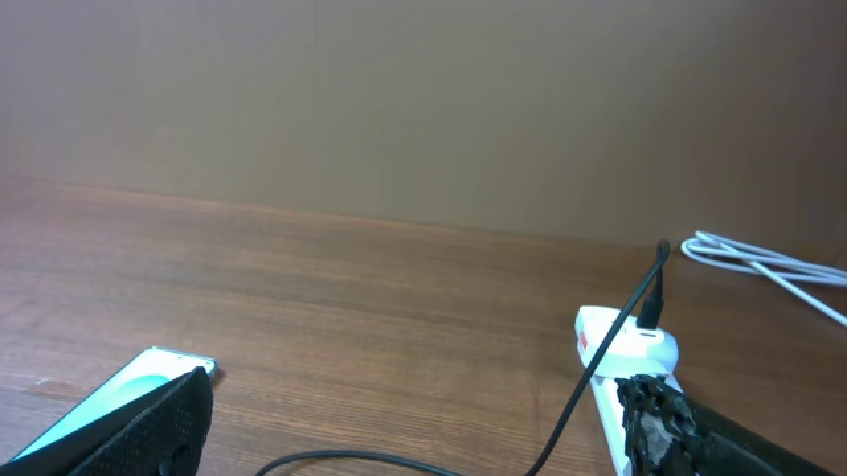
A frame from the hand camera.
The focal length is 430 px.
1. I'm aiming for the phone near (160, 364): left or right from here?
Left.
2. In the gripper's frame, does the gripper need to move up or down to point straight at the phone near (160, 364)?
Down.
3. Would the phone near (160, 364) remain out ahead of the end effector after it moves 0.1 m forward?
Yep
